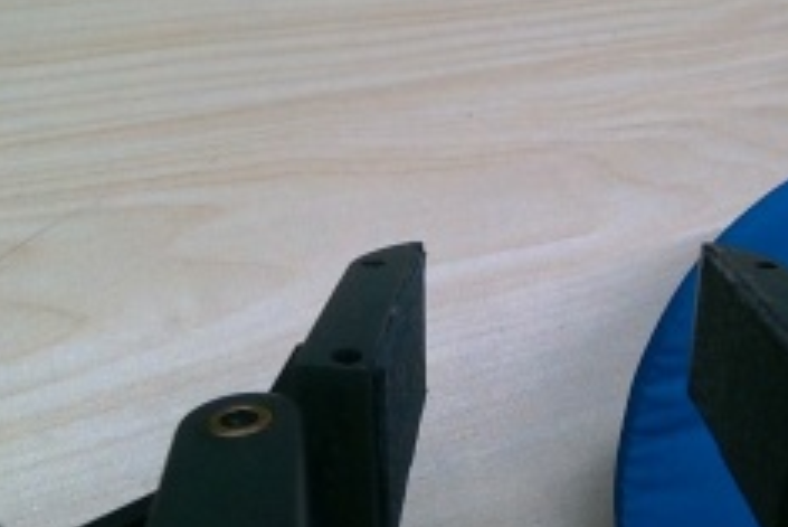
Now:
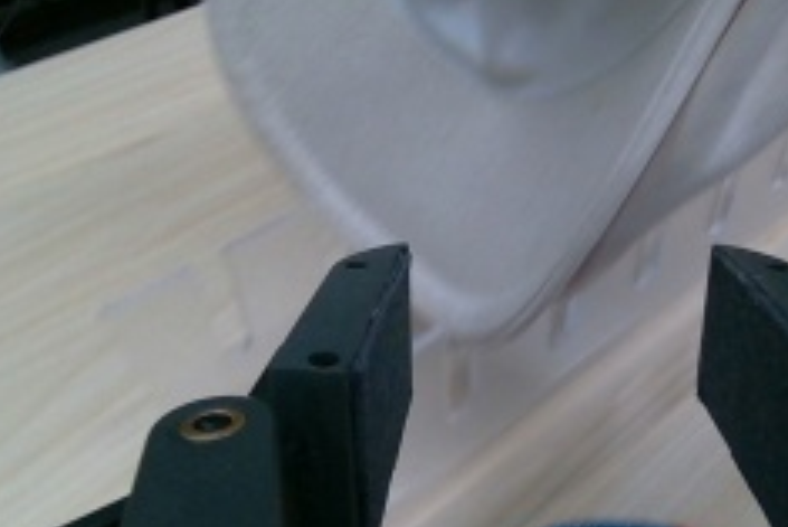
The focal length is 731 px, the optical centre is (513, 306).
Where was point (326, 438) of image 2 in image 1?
on the gripper
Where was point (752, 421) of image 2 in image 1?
on the gripper
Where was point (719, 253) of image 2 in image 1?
on the gripper
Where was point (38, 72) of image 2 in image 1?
out of view
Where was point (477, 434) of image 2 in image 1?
out of view
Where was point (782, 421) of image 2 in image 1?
on the gripper
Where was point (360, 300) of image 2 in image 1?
on the gripper
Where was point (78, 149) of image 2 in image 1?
out of view
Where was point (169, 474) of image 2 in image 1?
on the gripper
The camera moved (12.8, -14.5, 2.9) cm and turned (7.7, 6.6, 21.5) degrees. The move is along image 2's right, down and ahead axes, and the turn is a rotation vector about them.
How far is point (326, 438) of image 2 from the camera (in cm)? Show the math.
Match in image 1: it moves with the camera, so can't triangulate
Depth by eye ≈ 7.8 cm
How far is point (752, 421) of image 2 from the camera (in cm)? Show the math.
Match in image 1: it moves with the camera, so can't triangulate
Depth by eye ≈ 9.2 cm
